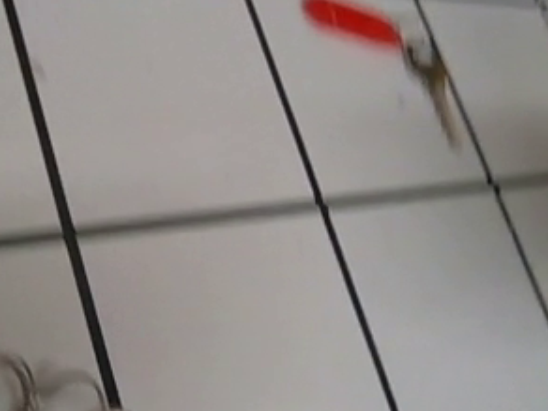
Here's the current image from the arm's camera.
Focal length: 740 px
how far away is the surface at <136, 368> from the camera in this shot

209 millimetres

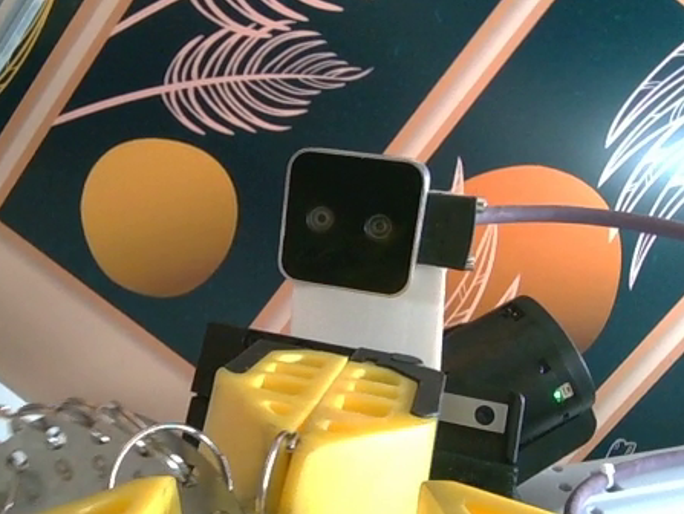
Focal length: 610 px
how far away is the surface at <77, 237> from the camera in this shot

664 millimetres

